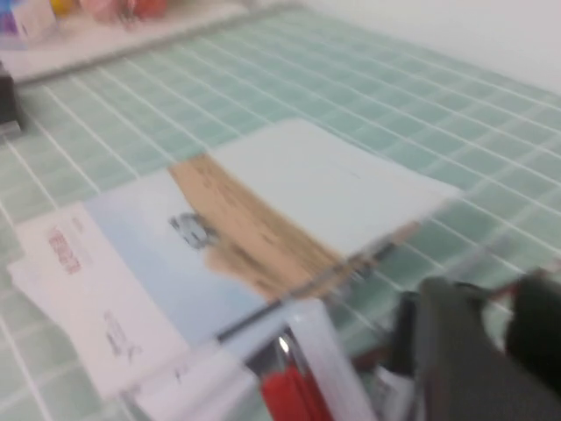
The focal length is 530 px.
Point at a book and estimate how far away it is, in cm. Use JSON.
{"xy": [149, 267], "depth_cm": 40.8}
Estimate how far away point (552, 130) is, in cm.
53.6
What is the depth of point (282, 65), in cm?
71.6
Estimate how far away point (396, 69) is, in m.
0.676
